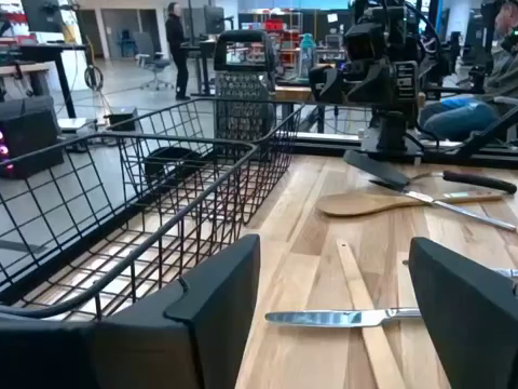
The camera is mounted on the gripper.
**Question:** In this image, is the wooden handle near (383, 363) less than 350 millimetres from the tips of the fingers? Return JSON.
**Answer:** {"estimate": true}

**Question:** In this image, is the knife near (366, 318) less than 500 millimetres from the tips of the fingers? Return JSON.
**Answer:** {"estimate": true}

